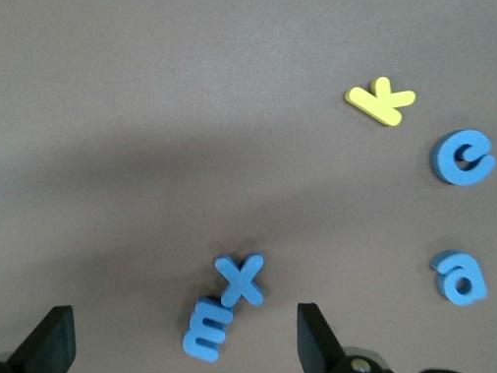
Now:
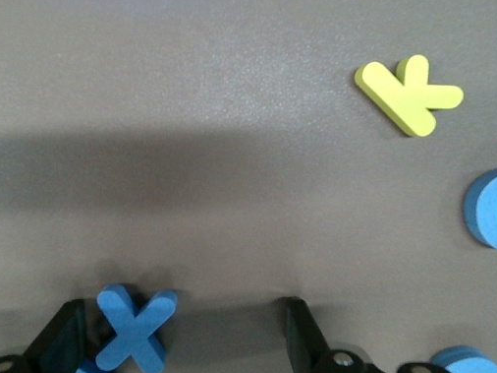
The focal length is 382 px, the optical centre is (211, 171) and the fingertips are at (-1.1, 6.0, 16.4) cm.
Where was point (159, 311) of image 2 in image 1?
[254, 264]
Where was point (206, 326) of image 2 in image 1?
[280, 270]
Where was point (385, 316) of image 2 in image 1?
[392, 241]
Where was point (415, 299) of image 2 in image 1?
[410, 226]
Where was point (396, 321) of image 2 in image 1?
[400, 242]
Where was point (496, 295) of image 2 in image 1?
[464, 213]
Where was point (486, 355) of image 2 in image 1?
[464, 252]
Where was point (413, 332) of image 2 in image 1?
[414, 247]
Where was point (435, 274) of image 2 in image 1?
[421, 208]
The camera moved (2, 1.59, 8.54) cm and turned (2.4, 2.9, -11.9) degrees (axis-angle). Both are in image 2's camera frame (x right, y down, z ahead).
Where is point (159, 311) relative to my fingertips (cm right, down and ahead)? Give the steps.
In image 1: (254, 264)
Lens distortion: small
Corrected for the turn = (254, 264) rotated by (-2.4, -2.9, 11.9) degrees = (213, 286)
Shift in x = 213 - 159 = 54 px
Pixels from centre = 213 - 211 = 2 px
Depth = (focal length * move right - pixels from centre * move ahead) / shift = (382 * 2 - 2 * 8.54) / 54 = (764 - 17.08) / 54 = 746.92 / 54 = 13.8 cm
Right of the camera = (x - centre x) * depth / focal length = (159 - 211) * 13.8 / 382 = -1.9 cm
Down from the camera = (y - centre y) * depth / focal length = (311 - 171) * 13.8 / 382 = 5.1 cm
Offset = (right, down, depth) - fingertips = (-1.9, 5.1, 13.8) - (-1.1, 6.0, 16.4) = (-0.8, -0.9, -2.6) cm
Between the fingers? maybe
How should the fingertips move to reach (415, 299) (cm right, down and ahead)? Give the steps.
In image 1: (410, 226)
Lens distortion: small
Corrected for the turn = (410, 226) rotated by (-2.4, -2.9, 11.9) degrees = (371, 278)
Shift in x = 371 - 415 = -44 px
Pixels from centre = 371 - 211 = 160 px
Depth = (focal length * move right - pixels from centre * move ahead) / shift = (382 * 2 - 160 * 8.54) / (-44) = (764 - 1366.4) / (-44) = -602.4 / (-44) = 13.7 cm
Right of the camera = (x - centre x) * depth / focal length = (415 - 211) * 13.7 / 382 = 7.3 cm
Down from the camera = (y - centre y) * depth / focal length = (299 - 171) * 13.7 / 382 = 4.6 cm
Offset = (right, down, depth) - fingertips = (7.3, 4.6, 13.7) - (-1.1, 6.0, 16.4) = (8.4, -1.4, -2.7) cm
Between the fingers? no
